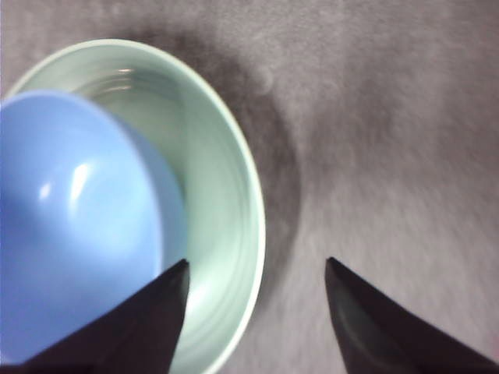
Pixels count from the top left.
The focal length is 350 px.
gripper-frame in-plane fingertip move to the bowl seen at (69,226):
Left by 12.5cm / down by 3.8cm
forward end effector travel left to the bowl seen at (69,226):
10.6cm
